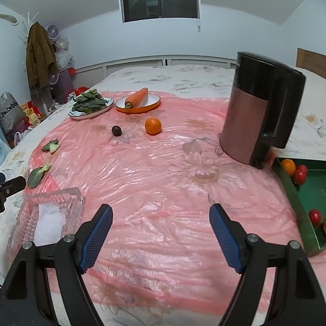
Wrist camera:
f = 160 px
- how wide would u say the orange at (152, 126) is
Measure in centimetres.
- 4.4 cm.
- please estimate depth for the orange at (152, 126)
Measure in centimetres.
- 39.7 cm.
